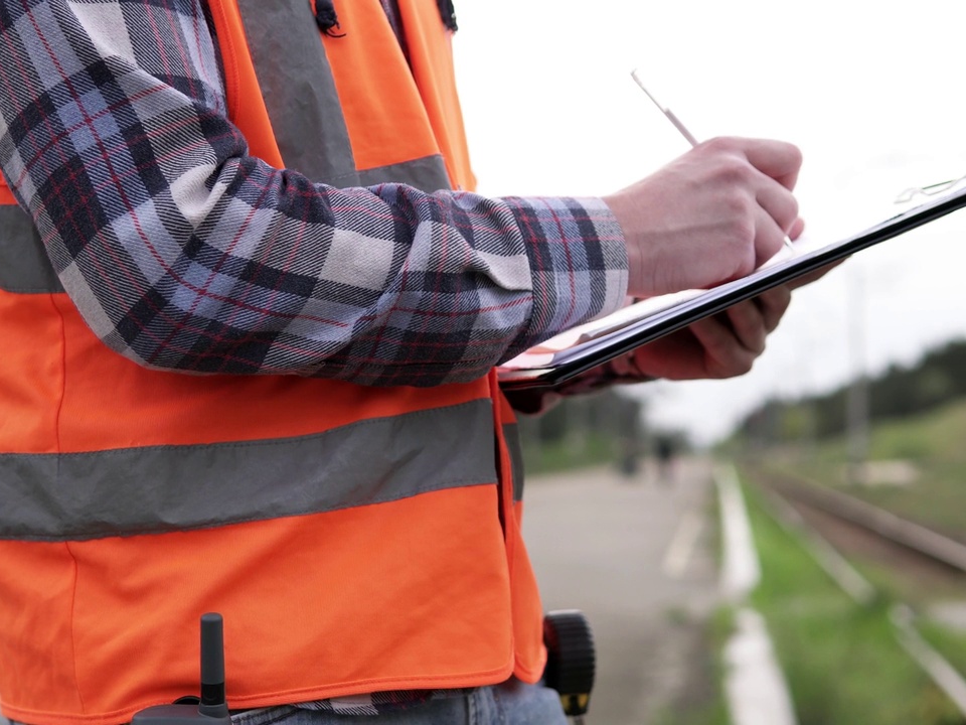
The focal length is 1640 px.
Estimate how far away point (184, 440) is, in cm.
77.1
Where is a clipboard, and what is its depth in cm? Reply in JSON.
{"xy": [738, 290], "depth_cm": 80.8}
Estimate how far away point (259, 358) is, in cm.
74.7
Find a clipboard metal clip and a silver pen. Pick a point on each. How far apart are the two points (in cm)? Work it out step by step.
Clipboard metal clip: pixel (934, 188), depth: about 88.4 cm
Silver pen: pixel (686, 133), depth: about 89.5 cm
Offset across the image: about 13.6 cm
Depth offset = 89.5 - 88.4 = 1.1 cm
Total distance = sqrt(offset across the image^2 + depth offset^2) = sqrt(13.6^2 + 1.1^2) = 13.6 cm
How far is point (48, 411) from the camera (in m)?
0.767
